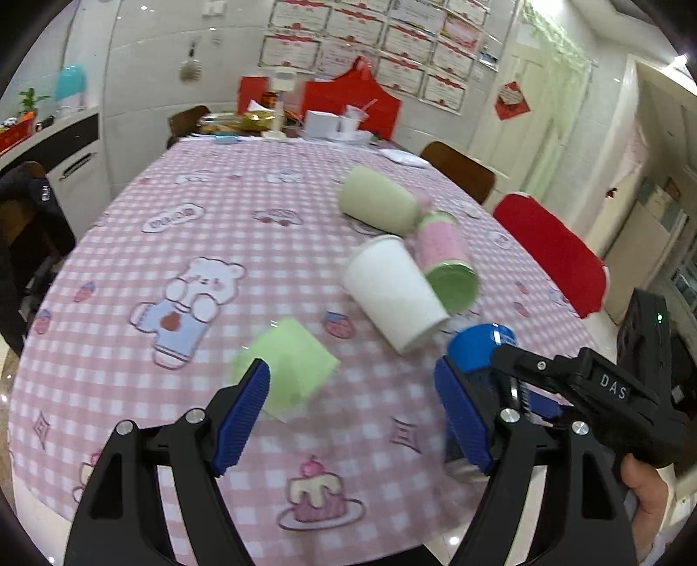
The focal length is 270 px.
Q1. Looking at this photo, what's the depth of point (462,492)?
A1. 0.143 m

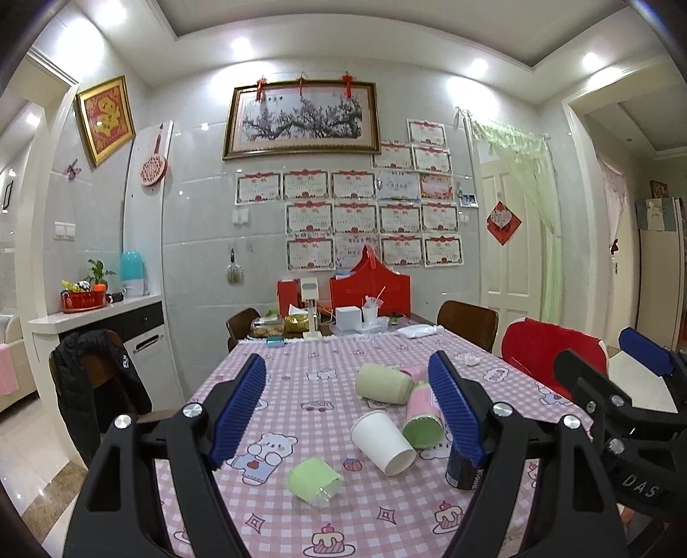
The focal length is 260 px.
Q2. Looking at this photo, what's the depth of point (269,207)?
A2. 1.425 m

